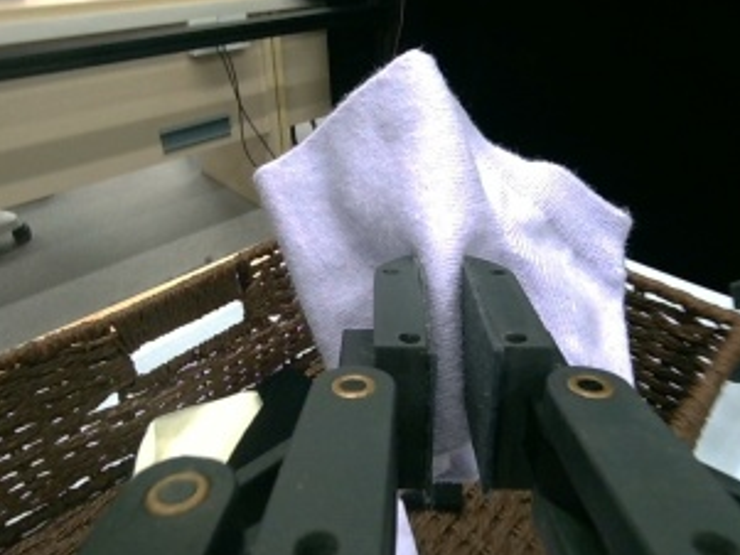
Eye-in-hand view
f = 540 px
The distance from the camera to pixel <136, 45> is 1047 millimeters.
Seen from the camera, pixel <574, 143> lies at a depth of 1238 millimeters.
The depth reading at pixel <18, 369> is 274 millimeters.
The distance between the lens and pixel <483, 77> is 1359 millimeters.
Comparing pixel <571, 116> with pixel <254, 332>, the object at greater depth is pixel <571, 116>.
